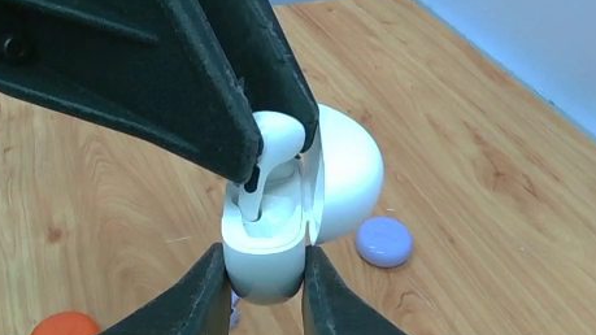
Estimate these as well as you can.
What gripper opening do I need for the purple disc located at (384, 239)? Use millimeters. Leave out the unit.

48

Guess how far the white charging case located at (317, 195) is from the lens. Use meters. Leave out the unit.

0.116

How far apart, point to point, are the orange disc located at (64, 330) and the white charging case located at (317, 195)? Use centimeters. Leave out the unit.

29.9

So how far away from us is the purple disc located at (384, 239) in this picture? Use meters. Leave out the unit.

0.433

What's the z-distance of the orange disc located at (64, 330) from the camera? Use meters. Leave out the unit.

0.348

